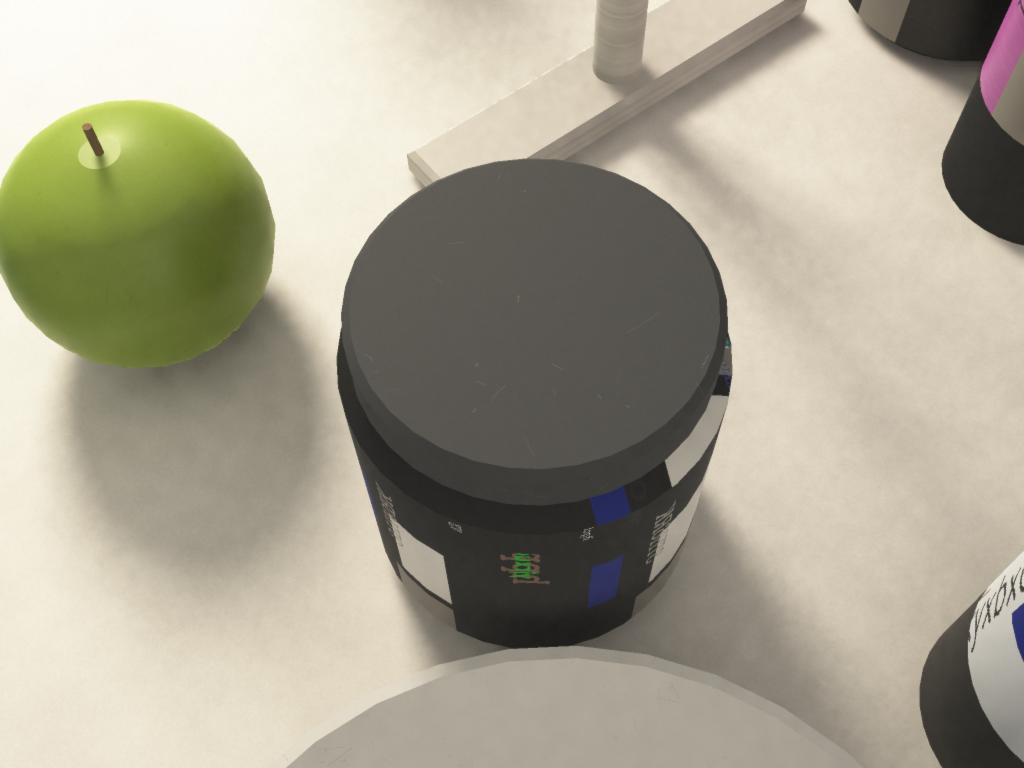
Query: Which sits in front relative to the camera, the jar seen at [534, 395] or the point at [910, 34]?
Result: The jar seen at [534, 395]
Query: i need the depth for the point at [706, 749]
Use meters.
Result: 0.280 m
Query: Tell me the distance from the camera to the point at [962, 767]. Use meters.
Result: 0.289 m
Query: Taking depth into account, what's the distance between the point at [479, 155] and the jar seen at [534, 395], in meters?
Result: 0.173 m
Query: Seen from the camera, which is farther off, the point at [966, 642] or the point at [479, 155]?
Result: The point at [479, 155]
